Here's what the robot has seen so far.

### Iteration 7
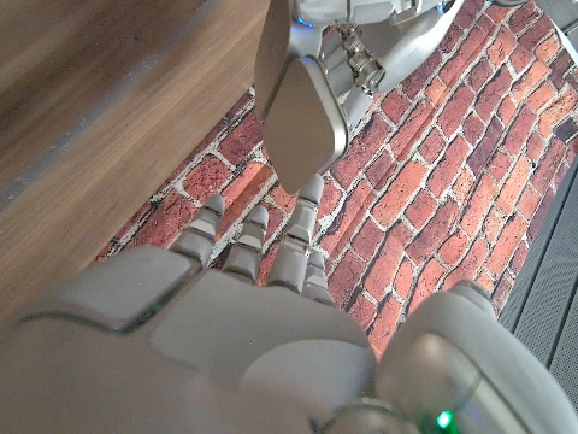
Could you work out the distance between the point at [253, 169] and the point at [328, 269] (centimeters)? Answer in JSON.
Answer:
{"value_cm": 24.7}
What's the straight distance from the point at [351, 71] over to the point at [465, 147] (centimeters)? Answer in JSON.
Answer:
{"value_cm": 61.1}
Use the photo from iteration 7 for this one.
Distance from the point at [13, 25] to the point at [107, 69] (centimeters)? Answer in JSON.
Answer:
{"value_cm": 7.6}

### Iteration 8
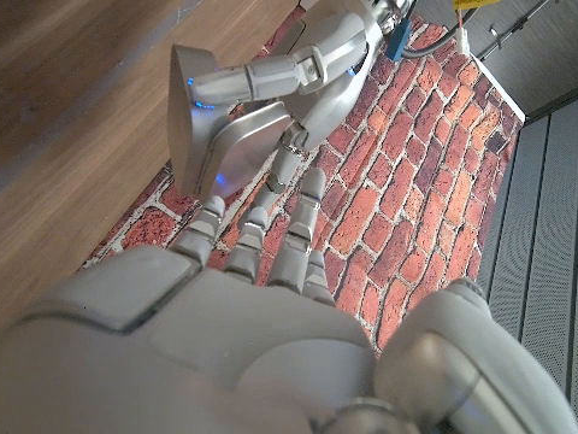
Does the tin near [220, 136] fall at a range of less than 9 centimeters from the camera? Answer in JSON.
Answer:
{"value": false}
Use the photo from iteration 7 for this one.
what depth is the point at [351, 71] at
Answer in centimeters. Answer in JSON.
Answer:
{"value_cm": 24.8}
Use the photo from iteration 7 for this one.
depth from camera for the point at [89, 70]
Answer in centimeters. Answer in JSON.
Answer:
{"value_cm": 23.5}
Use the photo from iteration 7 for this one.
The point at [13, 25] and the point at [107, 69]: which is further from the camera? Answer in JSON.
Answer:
{"value": "point at [107, 69]"}
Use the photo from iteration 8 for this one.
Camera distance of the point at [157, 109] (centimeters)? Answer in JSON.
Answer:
{"value_cm": 39.8}
